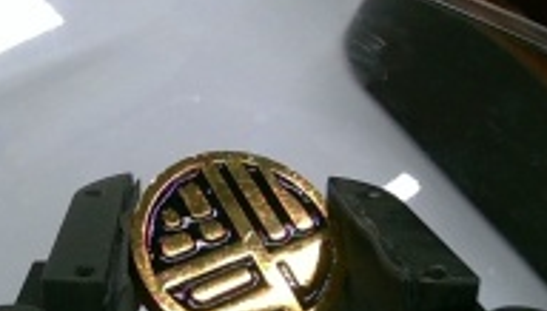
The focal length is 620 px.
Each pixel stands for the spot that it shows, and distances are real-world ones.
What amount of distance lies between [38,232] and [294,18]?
0.570 ft

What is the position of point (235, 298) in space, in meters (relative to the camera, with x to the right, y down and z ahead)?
(-0.006, 0.020, 0.087)

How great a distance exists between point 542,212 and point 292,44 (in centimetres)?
13.3

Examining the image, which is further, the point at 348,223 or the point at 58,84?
the point at 58,84

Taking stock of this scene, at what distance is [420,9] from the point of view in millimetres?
266

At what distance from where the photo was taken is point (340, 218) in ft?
0.32

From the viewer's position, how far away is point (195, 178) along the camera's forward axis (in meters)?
0.10

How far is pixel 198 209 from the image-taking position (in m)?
0.10

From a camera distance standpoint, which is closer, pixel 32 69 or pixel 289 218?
pixel 289 218

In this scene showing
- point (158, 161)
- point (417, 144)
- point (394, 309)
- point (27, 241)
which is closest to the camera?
point (394, 309)

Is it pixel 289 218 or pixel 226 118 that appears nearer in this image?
pixel 289 218

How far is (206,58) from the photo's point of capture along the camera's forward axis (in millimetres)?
285

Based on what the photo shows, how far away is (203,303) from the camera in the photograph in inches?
3.36

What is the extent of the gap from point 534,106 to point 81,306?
20.6cm

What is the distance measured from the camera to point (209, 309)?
0.279ft

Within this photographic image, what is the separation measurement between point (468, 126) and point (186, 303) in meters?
0.20

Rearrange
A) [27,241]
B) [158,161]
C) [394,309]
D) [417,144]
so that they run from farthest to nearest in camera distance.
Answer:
[417,144], [158,161], [27,241], [394,309]

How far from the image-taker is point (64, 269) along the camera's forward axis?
71 mm

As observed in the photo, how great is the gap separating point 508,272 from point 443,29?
10.2 centimetres

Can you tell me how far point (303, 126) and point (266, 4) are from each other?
0.08 m

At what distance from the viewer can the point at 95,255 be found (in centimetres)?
7.5

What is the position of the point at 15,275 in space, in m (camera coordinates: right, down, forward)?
(-0.088, 0.041, 0.199)

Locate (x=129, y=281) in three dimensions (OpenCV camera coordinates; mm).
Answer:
(-21, 18, 86)
